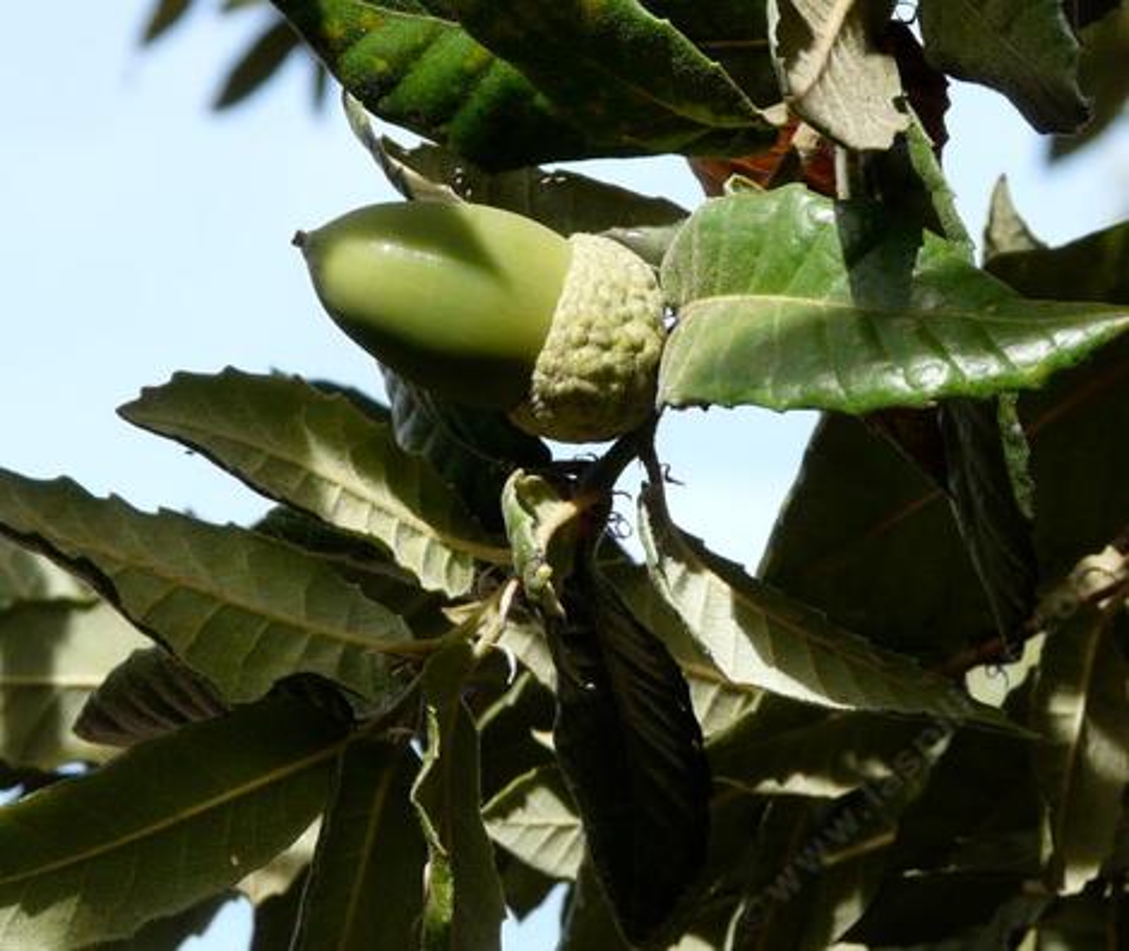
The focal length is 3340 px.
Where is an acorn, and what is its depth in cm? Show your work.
Location: (498, 313)
Edges: (296, 241), (656, 371)
Size in pixels = √((656 - 296)² + (371 - 241)²) = 383 px
True size ≈ 3.4 cm
Depth = focal length × true size / size in pixels = 3340 × 3.4 / 383 = 29.7 cm
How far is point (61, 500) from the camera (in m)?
0.316
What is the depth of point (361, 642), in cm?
32.2
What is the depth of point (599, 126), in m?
0.298
